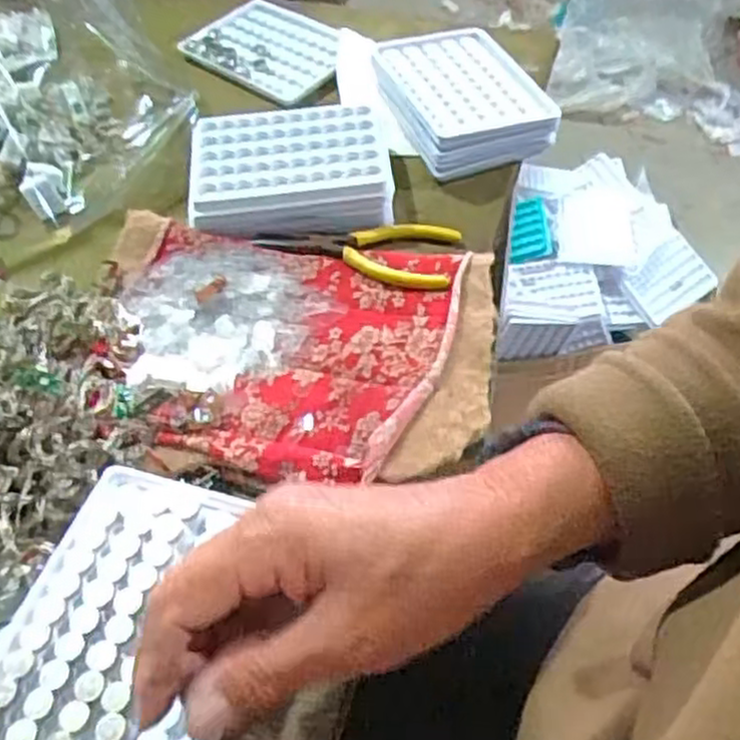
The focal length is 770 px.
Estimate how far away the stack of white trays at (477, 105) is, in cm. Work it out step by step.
Edges: (407, 139), (553, 100)
Actual size ≈ 10.8 cm
Apparent size = sqrt((553 - 407)^2 + (139 - 100)^2) = 151 px
Distance from the camera = focal length * actual size / apparent size = 770 * 10.8 / 151 = 55.1 cm
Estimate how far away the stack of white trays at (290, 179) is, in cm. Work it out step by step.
Edges: (188, 175), (391, 166)
Actual size ≈ 13.3 cm
Apparent size = sqrt((391 - 188)^2 + (175 - 166)^2) = 203 px
Distance from the camera = focal length * actual size / apparent size = 770 * 13.3 / 203 = 50.4 cm
